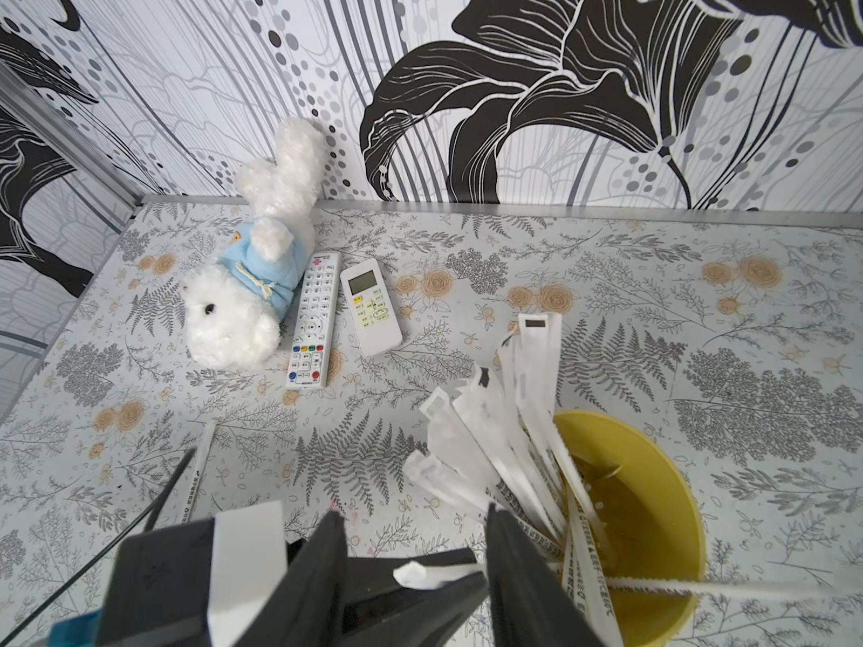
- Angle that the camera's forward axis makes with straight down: 29 deg
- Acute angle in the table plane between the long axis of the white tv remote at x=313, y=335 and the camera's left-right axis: 89 deg
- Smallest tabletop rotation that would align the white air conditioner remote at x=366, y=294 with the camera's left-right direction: 70 deg
